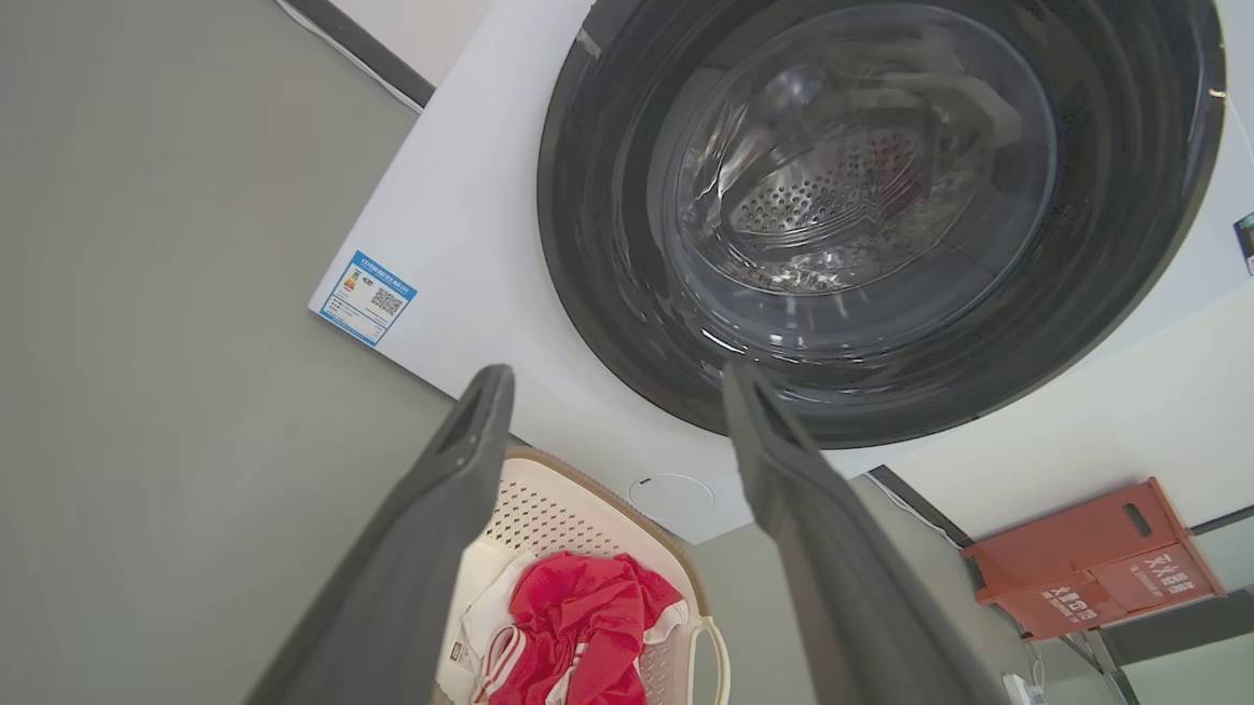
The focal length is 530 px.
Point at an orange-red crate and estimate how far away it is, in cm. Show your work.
Position in the image: (1091, 559)
Edge pixels: (984, 604), (1190, 535)
Size in pixels = √((1190 - 984)² + (604 - 535)²) = 217 px
Actual size ≈ 48.1 cm
Distance = focal length × actual size / size in pixels = 530 × 48.1 / 217 = 117.5 cm
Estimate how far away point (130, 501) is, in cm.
40.4
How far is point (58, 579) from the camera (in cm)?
35.2
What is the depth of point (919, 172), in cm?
43.6
